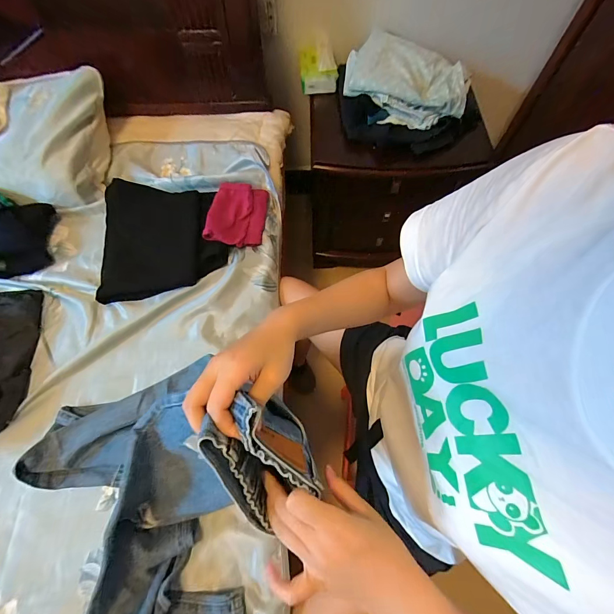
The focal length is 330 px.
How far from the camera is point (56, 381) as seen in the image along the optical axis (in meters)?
0.635

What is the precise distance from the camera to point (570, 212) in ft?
0.707

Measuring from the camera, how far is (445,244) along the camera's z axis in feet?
1.063

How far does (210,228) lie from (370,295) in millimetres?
441

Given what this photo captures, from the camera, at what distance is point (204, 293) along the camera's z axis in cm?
70.1

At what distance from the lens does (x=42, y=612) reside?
50.1cm

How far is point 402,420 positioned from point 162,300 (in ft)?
1.777

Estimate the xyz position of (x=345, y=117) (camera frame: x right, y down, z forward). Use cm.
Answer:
(9.8, -48.8, 83.8)

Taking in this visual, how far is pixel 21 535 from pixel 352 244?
1100 millimetres

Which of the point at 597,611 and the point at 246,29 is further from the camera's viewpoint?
the point at 246,29

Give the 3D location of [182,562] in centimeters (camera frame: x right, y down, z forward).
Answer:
(-19.8, 40.6, 51.8)

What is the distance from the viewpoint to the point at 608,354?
18.0 centimetres

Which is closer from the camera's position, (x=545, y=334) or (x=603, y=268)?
(x=603, y=268)

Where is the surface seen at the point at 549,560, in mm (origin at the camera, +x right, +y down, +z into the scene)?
(151, 159, 204)

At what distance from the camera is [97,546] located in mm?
537

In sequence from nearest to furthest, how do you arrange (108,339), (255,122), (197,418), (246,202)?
(197,418)
(108,339)
(246,202)
(255,122)

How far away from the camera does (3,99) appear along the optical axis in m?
0.793

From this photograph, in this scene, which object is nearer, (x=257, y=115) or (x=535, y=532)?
(x=535, y=532)

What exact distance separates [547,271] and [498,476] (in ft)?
0.490

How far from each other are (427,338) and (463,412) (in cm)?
6.7

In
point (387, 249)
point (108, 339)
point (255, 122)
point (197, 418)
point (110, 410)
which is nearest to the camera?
point (197, 418)

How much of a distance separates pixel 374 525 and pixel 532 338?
198 mm

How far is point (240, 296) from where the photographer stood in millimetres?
724
